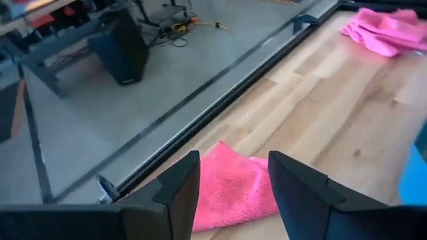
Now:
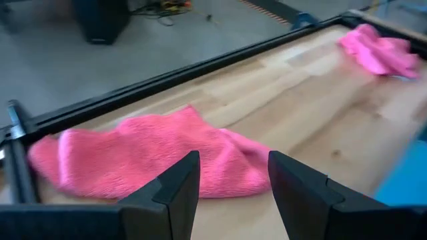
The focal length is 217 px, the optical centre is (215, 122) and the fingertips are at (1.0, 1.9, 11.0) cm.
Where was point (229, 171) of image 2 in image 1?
[263, 194]
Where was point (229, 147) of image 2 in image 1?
[260, 173]
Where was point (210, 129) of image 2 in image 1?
[242, 159]
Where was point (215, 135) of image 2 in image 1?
[247, 165]
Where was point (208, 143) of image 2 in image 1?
[243, 174]
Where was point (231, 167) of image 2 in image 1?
[264, 190]
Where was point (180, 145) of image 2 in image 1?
[221, 181]
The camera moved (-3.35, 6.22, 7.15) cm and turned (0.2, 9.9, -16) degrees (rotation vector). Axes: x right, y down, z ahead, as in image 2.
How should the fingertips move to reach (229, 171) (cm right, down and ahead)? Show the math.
In image 1: (263, 194)
Lens distortion: small
Corrected for the turn = (263, 194) rotated by (-0.2, -9.9, 16) degrees = (204, 199)
Parallax in y = 199 − 171 = 28 px
Pixels from centre = 199 − 122 = 77 px
Depth = (focal length × move down − pixels from centre × move ahead) / parallax = (217 × 6.22 − 77 × 7.15) / 28 = (1349.74 − 550.55) / 28 = 799.19 / 28 = 28.5 cm
Right of the camera = (x − centre x) × depth / focal length = (229 − 215) × 28.5 / 217 = 1.8 cm
Down from the camera = (y − centre y) × depth / focal length = (171 − 122) × 28.5 / 217 = 6.4 cm
From the fingertips = (right, down, depth) − fingertips = (1.8, 6.4, 28.5) − (1.0, 1.9, 11.0) = (0.8, 4.5, 17.5) cm
If I closed now, would that point be between the fingertips? no
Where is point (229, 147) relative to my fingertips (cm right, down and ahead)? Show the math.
In image 1: (260, 173)
Lens distortion: small
Corrected for the turn = (260, 173) rotated by (-0.2, -9.9, 16) degrees = (207, 178)
Parallax in y = 178 − 147 = 31 px
Pixels from centre = 178 − 122 = 56 px
Depth = (focal length × move down − pixels from centre × move ahead) / parallax = (217 × 6.22 − 56 × 7.15) / 31 = (1349.74 − 400.4) / 31 = 949.34 / 31 = 30.6 cm
Right of the camera = (x − centre x) × depth / focal length = (229 − 215) × 30.6 / 217 = 2.0 cm
Down from the camera = (y − centre y) × depth / focal length = (147 − 122) × 30.6 / 217 = 3.5 cm
From the fingertips = (right, down, depth) − fingertips = (2.0, 3.5, 30.6) − (1.0, 1.9, 11.0) = (1.0, 1.6, 19.6) cm
If I closed now, would that point be between the fingertips? no
